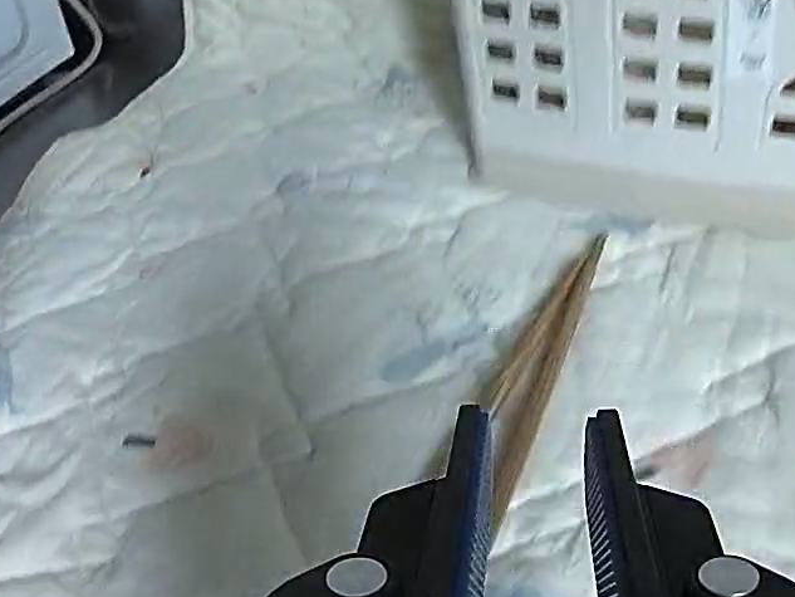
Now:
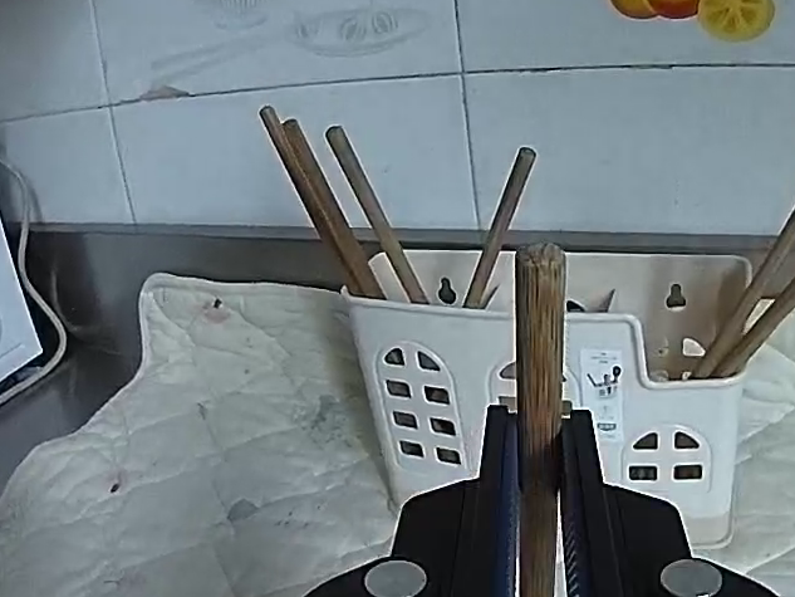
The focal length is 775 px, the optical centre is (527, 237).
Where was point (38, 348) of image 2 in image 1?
[69, 50]
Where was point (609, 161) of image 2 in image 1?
out of view
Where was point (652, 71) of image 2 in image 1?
out of view
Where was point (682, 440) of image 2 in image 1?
out of view
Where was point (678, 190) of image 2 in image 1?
out of view
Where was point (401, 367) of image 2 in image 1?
out of view
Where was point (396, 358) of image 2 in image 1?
out of view
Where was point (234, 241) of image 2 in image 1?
out of view
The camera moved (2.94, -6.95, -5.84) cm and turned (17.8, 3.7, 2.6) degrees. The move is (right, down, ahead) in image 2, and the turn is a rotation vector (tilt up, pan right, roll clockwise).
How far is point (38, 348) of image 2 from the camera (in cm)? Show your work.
In image 1: (69, 50)
Lens distortion: too large to triangulate
Depth ≈ 61.4 cm
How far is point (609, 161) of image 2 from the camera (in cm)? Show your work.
In image 1: out of view, so can't triangulate
Depth ≈ 49.1 cm
